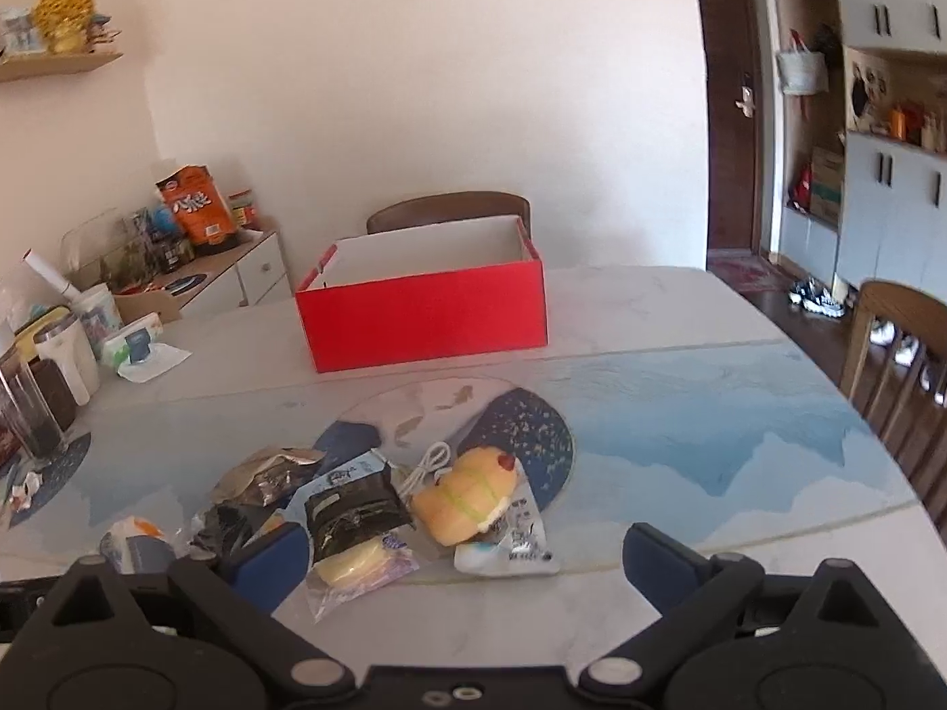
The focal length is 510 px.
Query: Based on the photo, is the red cardboard box at pixel 451,287 too wide to grip with fingers that open to 20 centimeters? Return a boolean.
Result: true
Query: Given that the orange snack bag at pixel 191,193 won't move, must the red cardboard box at pixel 451,287 go left or right to reach it?
Result: left
Query: To end up at the red cardboard box at pixel 451,287, does the orange snack bag at pixel 191,193 have to move farther from the camera or closer to it?
Result: closer
